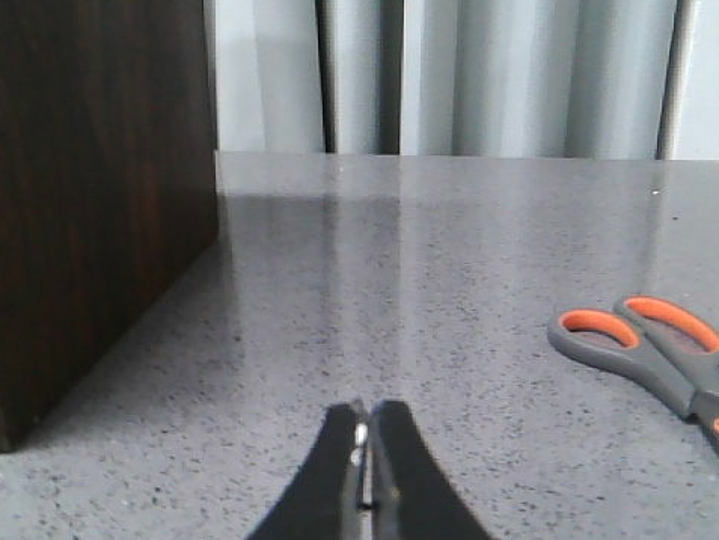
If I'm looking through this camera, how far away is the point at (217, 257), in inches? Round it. The camera is 19 in from the point at (217, 257).
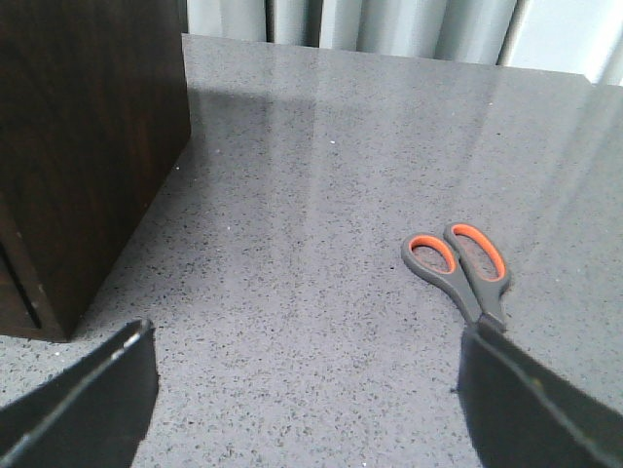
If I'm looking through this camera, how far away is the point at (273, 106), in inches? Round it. The camera is 21 in from the point at (273, 106).
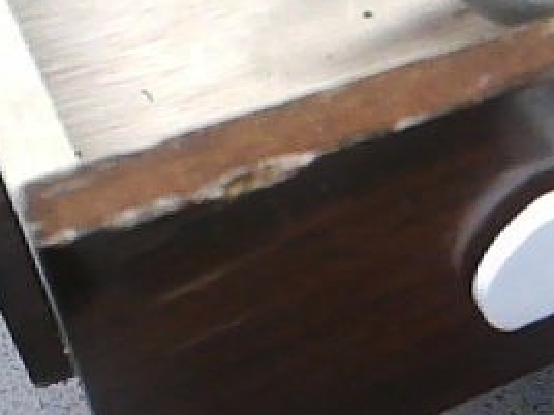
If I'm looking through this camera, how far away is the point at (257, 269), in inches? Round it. The camera is 5 in from the point at (257, 269).
